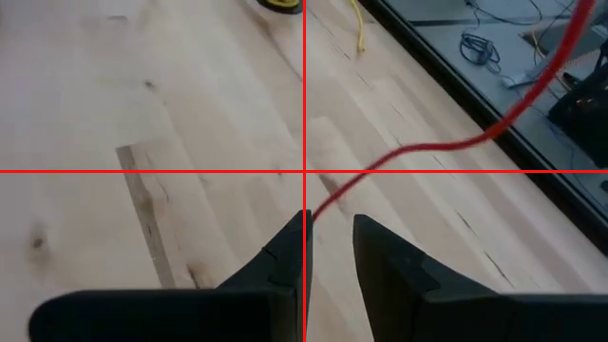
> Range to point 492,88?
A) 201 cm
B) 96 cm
A
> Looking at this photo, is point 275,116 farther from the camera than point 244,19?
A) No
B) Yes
A
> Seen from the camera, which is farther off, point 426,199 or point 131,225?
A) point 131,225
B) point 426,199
B
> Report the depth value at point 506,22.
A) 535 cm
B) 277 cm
B
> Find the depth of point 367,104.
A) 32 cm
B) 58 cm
A
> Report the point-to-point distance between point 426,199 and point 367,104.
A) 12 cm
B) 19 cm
A
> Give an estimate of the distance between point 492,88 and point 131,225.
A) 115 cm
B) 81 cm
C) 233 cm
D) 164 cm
C
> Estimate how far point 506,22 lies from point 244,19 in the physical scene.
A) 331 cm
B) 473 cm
A
